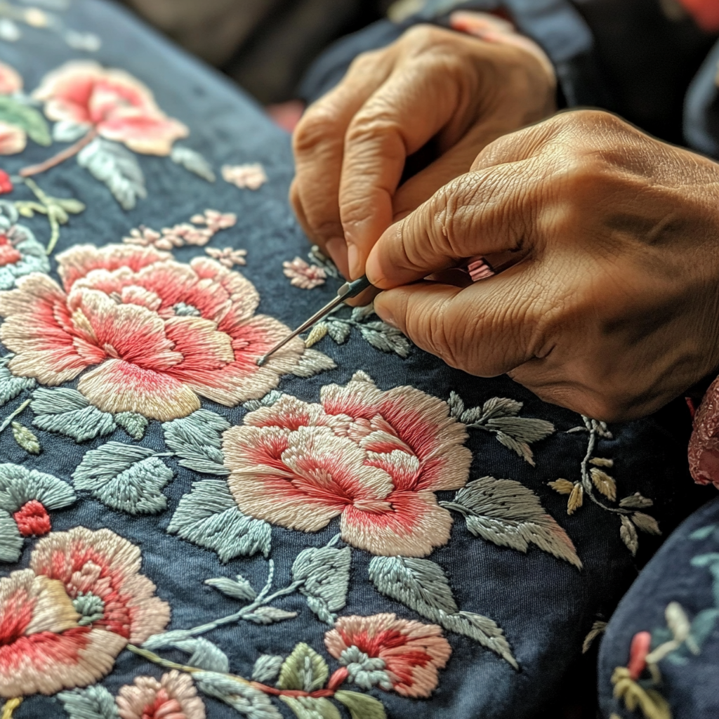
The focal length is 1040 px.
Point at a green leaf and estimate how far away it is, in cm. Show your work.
Location: (218, 522)
Edge pixels: (180, 501), (269, 550)
Size in the image = √((269 - 180)² + (550 - 501)²) = 102 px
Actual size ≈ 2.9 cm
Depth = focal length · actual size / size in the image = 1040 · 2.9 / 102 = 29.6 cm
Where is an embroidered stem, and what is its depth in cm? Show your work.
Location: (59, 156)
Edge pixels: (22, 177), (96, 135)
Size in the image = √((96 - 22)² + (177 - 135)²) = 85 px
Actual size ≈ 3.2 cm
Depth = focal length · actual size / size in the image = 1040 · 3.2 / 85 = 39.2 cm
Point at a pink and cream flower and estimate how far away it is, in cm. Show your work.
Location: (352, 465)
Edge pixels: (225, 454), (467, 474)
Size in the image = √((467 - 225)² + (474 - 454)²) = 243 px
Actual size ≈ 7.2 cm
Depth = focal length · actual size / size in the image = 1040 · 7.2 / 243 = 30.8 cm
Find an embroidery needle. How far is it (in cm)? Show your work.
Location: (324, 312)
Edge pixels: (258, 364), (366, 279)
Size in the image = √((366 - 258)² + (364 - 279)²) = 137 px
Actual size ≈ 4.5 cm
Depth = focal length · actual size / size in the image = 1040 · 4.5 / 137 = 34.2 cm
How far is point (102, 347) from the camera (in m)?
0.323
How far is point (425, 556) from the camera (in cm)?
29.1
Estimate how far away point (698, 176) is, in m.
0.307
